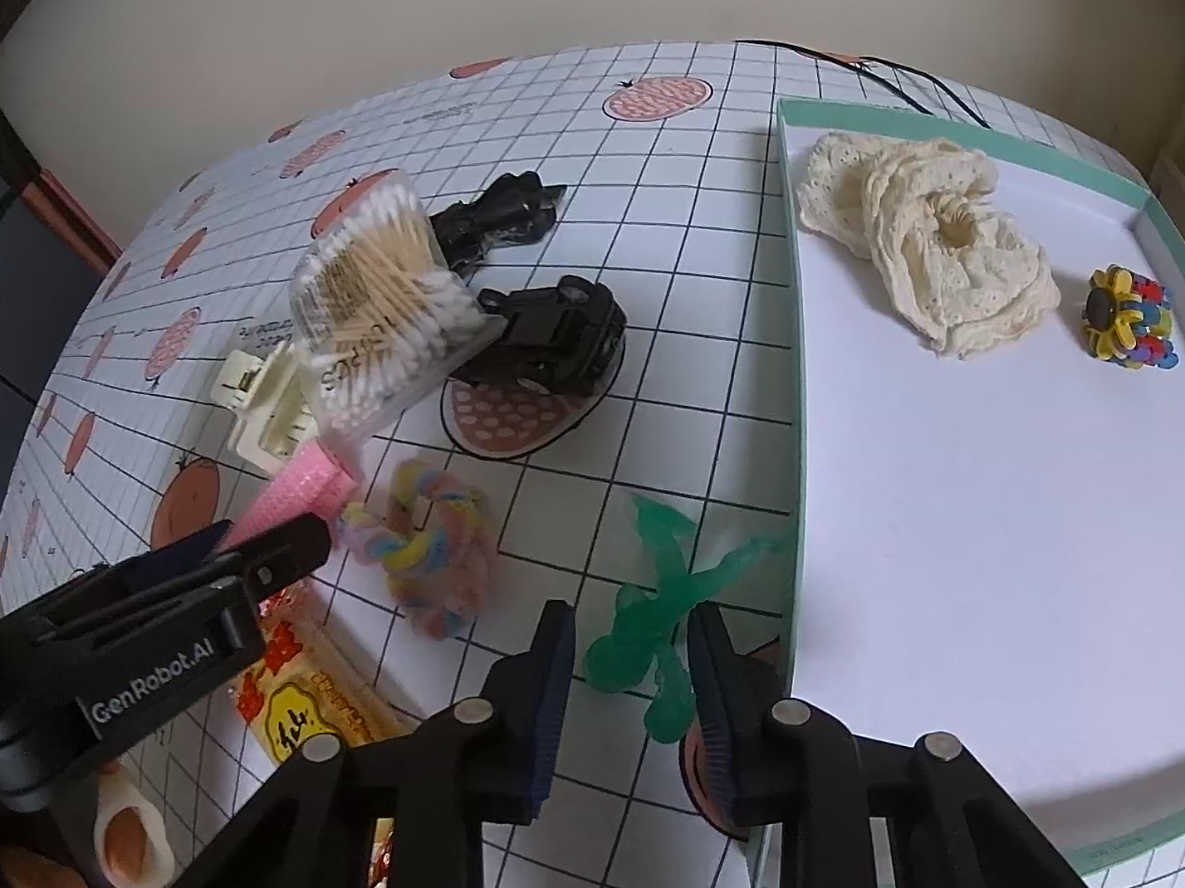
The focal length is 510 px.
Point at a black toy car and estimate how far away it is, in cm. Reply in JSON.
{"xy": [558, 343], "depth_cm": 14.3}
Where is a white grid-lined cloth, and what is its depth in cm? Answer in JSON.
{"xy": [618, 879], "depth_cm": 11.2}
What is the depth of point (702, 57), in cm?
27.1
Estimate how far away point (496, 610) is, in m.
0.149
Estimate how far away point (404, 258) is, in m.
0.157
